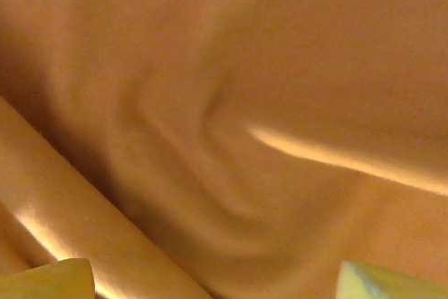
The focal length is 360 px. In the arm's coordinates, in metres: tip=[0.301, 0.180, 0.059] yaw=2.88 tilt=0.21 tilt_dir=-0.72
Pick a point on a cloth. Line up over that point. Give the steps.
Cloth: pixel (218, 117)
Spot straight below the gripper: (237, 203)
Gap right in the image ≈ -0.008 m
Gap up in the image ≈ 0.032 m
Image right, in the arm's axes = (cos(yaw), sin(yaw)) = (cos(2.88), sin(2.88)) = (-0.966, 0.259)
Image up, in the arm's axes = (-sin(yaw), cos(yaw)) = (-0.259, -0.966)
Move = gap right · image right + gap up · image up = -0.008 · (-0.966, 0.259) + 0.032 · (-0.259, -0.966) = (-0.001, -0.033) m
New position = tip + move = (0.301, 0.180) + (-0.001, -0.033) = (0.300, 0.147) m
Length of the move = √((-0.001)² + (-0.033)²) = 0.033 m
Lined up already (within 0.02 m)? 0.033 ≥ 0.02, so no
